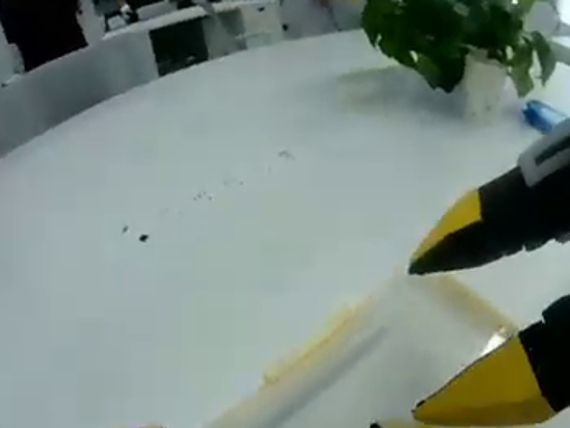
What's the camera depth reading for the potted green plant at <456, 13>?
It's roughly 413 millimeters from the lens.
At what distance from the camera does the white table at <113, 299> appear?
Somewhere near 289 millimeters.
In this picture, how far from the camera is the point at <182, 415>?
Depth: 205 millimeters.
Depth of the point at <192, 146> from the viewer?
Close to 495 millimeters.
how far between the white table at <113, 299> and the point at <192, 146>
About 273 millimeters apart.
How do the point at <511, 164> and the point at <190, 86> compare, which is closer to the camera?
The point at <511, 164> is nearer.
